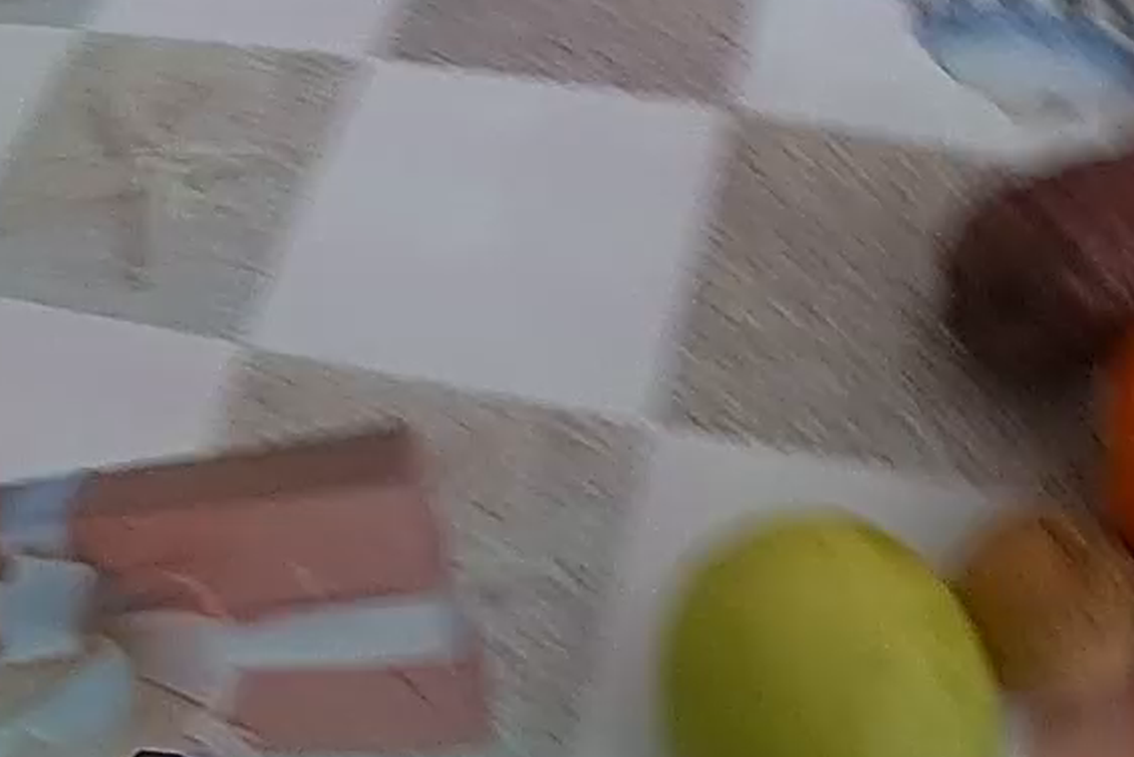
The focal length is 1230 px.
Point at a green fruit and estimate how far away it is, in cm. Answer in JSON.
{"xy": [835, 727], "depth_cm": 12.5}
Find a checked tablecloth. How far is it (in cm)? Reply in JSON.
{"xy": [350, 115], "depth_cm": 20.5}
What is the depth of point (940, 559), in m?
0.172
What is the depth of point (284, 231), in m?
0.194
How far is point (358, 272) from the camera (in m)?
0.191
